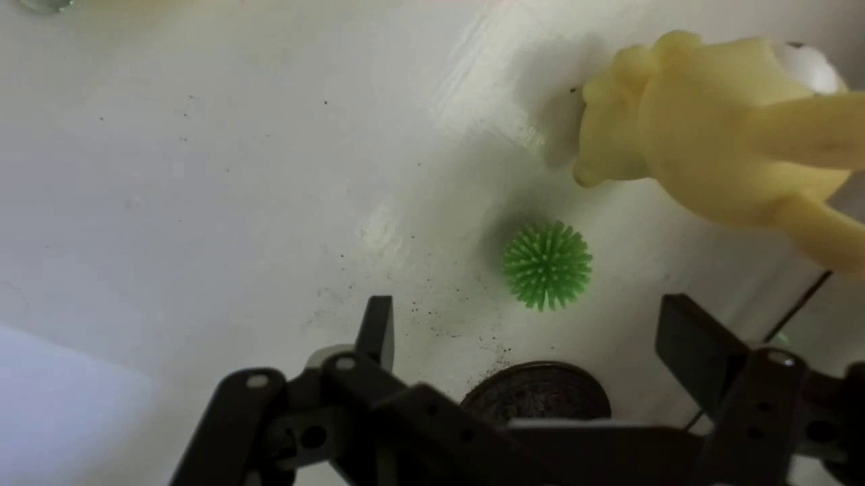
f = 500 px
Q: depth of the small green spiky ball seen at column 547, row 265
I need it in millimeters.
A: 210
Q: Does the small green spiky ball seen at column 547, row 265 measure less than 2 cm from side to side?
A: No.
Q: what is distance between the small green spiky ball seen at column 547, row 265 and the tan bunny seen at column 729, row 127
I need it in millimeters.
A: 93
